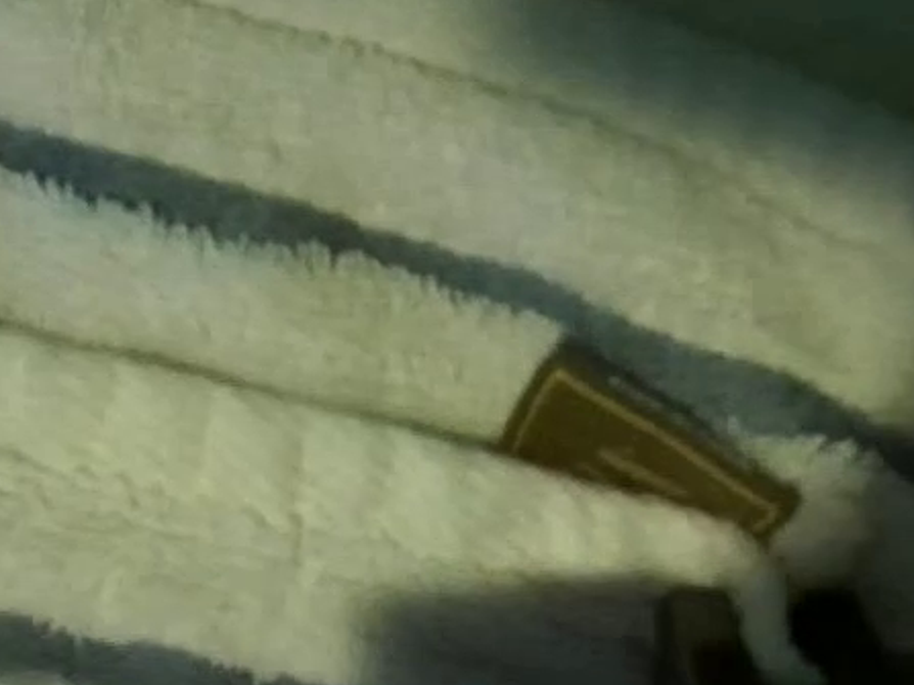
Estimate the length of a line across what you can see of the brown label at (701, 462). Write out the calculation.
True size ≈ 3.2 cm
Endpoints: (524, 391), (801, 502)
Apparent size = sqrt((801 - 524)^2 + (502 - 391)^2) = 298 px
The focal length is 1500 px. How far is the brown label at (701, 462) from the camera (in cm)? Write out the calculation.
Distance from the camera = focal length * true size / apparent size = 1500 * 3.2 / 298 = 16.1 cm
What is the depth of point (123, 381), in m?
0.16
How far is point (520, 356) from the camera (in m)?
0.16
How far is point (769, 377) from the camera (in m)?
0.16
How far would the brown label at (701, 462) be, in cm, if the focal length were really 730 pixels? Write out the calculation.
Distance from the camera = focal length * true size / apparent size = 730 * 3.2 / 298 = 7.8 cm
